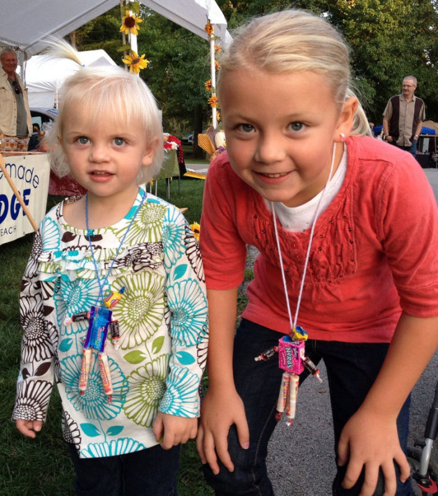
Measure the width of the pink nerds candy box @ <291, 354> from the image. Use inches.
roughly 1.3 inches
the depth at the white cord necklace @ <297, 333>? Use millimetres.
roughly 998 millimetres
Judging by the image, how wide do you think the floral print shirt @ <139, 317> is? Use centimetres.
roughly 24.0 centimetres
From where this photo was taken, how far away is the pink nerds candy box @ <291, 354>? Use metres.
roughly 0.996 metres
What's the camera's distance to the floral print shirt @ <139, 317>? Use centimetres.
roughly 99.1 centimetres
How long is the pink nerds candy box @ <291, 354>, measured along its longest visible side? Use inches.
roughly 2.0 inches
